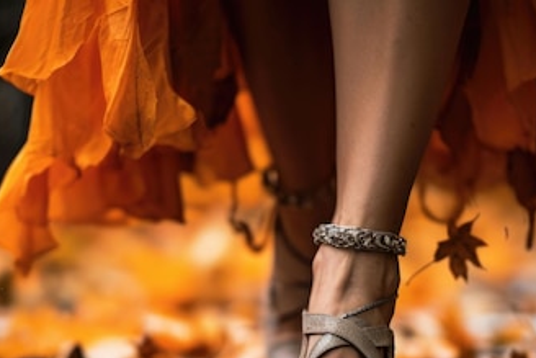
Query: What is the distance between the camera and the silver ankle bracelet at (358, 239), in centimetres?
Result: 132.2 cm.
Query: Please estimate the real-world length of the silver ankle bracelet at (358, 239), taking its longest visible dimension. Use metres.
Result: 0.071 m.
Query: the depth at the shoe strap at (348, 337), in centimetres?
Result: 130.8 cm.
